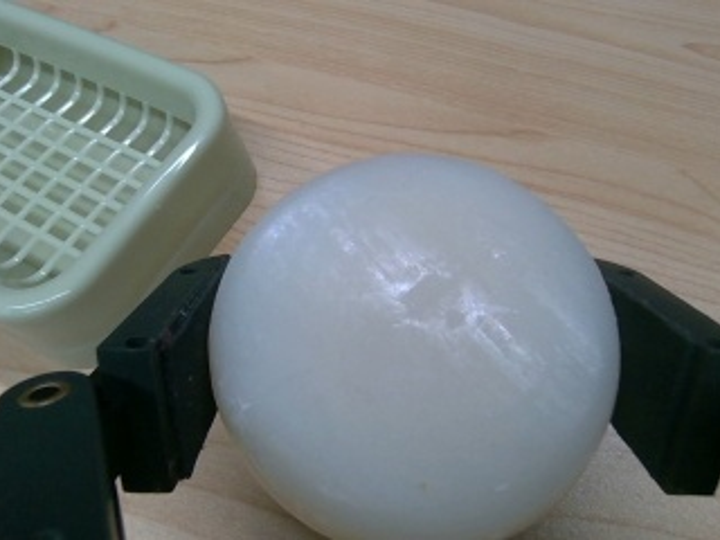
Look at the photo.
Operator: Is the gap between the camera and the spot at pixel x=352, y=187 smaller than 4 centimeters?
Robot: no
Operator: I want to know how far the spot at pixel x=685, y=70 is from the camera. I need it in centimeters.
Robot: 17.8 centimeters or so.
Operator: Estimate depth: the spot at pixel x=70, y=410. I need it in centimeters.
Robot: It's 6.1 centimeters away.
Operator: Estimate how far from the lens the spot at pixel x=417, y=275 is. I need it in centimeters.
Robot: About 7.1 centimeters from the camera.
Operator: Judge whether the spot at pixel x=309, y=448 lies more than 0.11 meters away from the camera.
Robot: no
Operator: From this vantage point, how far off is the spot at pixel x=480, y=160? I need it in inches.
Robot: The camera is 6.4 inches from the spot at pixel x=480, y=160.
